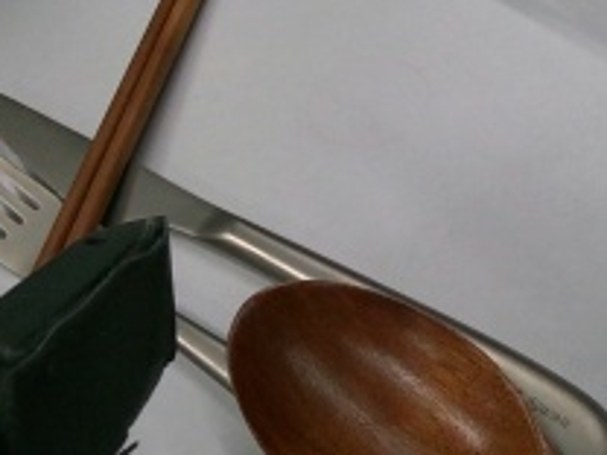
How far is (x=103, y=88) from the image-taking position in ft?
0.77

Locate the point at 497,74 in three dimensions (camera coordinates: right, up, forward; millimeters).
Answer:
(60, 48, 189)

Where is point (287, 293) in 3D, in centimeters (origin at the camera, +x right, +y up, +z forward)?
(-0.3, -1.3, 13.1)

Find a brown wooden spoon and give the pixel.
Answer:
[386,406]

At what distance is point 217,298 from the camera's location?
16.5 centimetres

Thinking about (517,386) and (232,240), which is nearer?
(517,386)

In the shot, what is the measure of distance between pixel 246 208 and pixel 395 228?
4.4 centimetres

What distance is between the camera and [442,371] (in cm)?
12.1

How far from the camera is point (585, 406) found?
12.2 centimetres

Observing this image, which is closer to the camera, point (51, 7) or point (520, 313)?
point (520, 313)

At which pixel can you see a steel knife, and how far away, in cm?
[255,246], 16.8 cm

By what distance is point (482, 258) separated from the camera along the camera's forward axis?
0.501 ft

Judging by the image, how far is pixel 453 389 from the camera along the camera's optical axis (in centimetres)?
11.9

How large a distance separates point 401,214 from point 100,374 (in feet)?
0.35

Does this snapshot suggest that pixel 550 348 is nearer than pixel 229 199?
Yes

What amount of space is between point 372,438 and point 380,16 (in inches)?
6.08

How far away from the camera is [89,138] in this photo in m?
0.21

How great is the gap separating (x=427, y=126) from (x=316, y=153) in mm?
34

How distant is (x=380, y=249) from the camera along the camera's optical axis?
16.2cm
